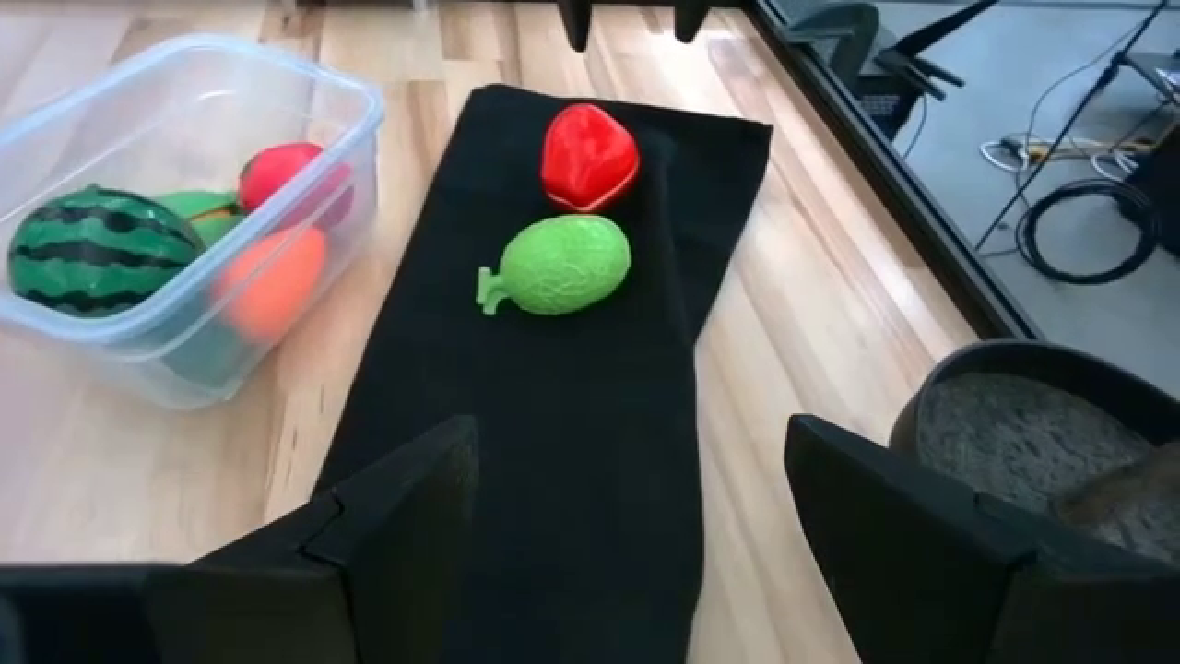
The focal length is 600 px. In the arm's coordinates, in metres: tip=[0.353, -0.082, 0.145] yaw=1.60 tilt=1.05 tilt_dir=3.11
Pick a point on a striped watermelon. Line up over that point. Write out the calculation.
Striped watermelon: at (102, 240)
Going straight down, the gripper lands at: (570, 638)
Offset right in the image ≈ -0.183 m
Offset up in the image ≈ 0.110 m
Image right, in the arm's axes = (cos(yaw), sin(yaw)) = (cos(1.60), sin(1.60)) = (-0.029, 1.000)
Image up, in the arm's axes = (-sin(yaw), cos(yaw)) = (-1.000, -0.029)
Move = offset right × image right + offset up × image up = -0.183 × (-0.029, 1.000) + 0.110 × (-1.000, -0.029) = (-0.105, -0.186) m
Goal = tip + move = (0.353, -0.082) + (-0.105, -0.186) = (0.248, -0.268) m
Distance to move = √((-0.105)² + (-0.186)²) = 0.214 m
Lined up already (within 0.02 m)? 0.214 ≥ 0.02, so no
